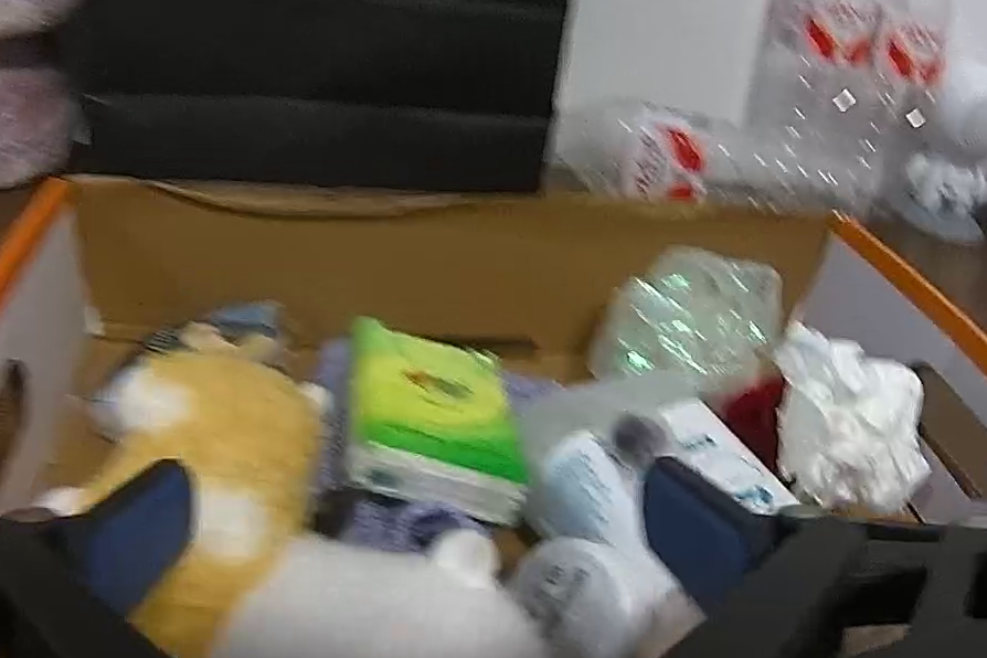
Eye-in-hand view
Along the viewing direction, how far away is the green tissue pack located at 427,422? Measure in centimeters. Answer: 22.7 cm
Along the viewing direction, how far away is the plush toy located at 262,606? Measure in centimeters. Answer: 15.9 cm
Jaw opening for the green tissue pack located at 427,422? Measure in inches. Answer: 2.0 in
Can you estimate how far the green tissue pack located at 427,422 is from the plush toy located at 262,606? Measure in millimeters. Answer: 81 mm
